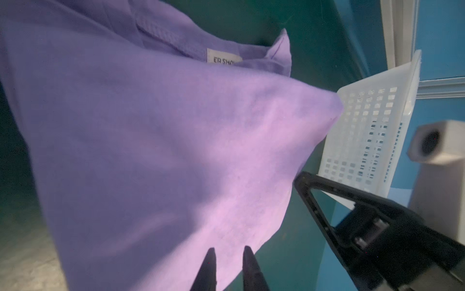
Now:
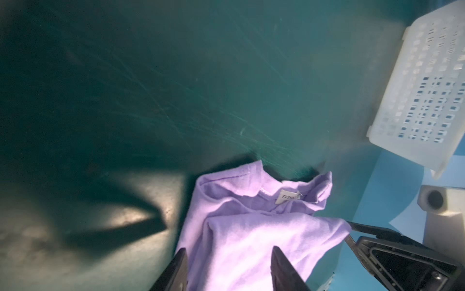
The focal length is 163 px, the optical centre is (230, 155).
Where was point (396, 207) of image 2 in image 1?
hidden
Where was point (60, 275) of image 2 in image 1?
out of view
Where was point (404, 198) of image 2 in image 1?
hidden
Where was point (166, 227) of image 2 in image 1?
out of view
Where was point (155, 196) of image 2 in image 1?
out of view
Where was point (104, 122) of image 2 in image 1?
out of view
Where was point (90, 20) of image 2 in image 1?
out of view
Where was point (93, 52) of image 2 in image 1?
out of view
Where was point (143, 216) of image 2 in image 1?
out of view
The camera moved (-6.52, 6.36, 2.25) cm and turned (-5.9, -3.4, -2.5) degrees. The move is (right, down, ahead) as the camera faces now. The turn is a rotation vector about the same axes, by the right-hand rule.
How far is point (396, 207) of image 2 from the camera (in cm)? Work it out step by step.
In image 1: hidden, so can't triangulate
Depth by eye ≈ 47.7 cm
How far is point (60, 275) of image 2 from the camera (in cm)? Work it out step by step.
In image 1: out of view, so can't triangulate
Depth by eye ≈ 7.6 cm
